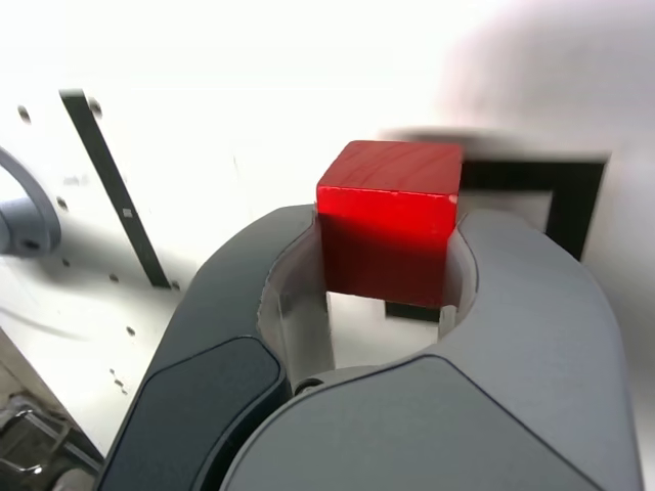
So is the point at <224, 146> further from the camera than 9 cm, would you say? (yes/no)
yes
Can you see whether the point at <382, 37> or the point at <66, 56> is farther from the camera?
the point at <66, 56>
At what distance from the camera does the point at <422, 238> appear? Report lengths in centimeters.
11.0 cm
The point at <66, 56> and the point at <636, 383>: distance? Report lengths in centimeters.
36.3 cm
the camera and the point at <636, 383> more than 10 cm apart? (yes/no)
yes
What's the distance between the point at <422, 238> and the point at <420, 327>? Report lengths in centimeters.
14.9 cm
